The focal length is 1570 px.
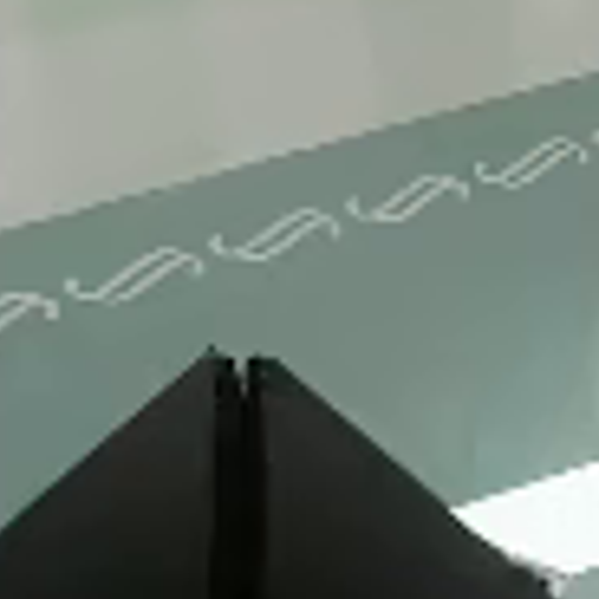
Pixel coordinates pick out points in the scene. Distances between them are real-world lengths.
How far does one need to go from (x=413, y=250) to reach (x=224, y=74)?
6.6cm

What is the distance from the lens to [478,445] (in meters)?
0.40

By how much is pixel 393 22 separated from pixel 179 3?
5.3 cm

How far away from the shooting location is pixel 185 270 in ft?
1.15

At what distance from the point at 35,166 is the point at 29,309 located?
0.03 m

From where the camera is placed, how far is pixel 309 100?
352 mm

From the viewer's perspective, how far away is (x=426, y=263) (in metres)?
0.38

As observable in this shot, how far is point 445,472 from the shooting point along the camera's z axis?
1.297 ft

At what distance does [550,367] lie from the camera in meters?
0.40

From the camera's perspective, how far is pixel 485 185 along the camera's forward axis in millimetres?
378

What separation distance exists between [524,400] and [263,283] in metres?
0.08

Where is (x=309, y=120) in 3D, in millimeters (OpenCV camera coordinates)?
(2, -41, 354)

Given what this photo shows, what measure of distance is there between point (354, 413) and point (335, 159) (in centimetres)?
6.3

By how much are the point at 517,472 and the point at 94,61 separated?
157 millimetres

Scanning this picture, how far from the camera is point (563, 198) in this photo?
0.39 m

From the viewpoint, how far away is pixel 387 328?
377 millimetres

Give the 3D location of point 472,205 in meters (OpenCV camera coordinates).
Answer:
(0.042, -0.023, 0.378)

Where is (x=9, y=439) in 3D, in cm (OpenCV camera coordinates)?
(-6.3, 3.1, 34.5)
